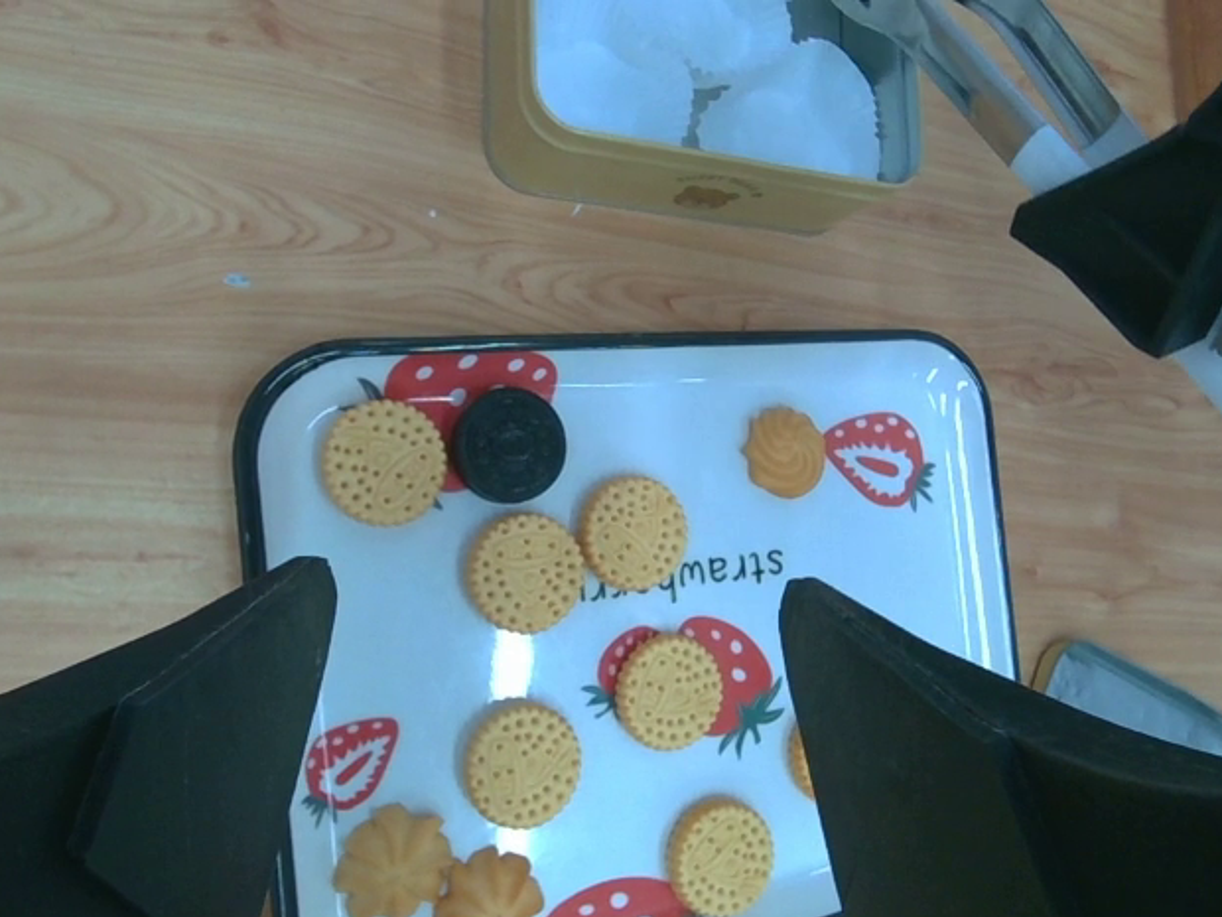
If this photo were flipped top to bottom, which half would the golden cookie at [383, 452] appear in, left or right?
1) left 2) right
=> 1) left
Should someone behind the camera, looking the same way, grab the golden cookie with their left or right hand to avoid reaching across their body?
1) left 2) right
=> 1) left
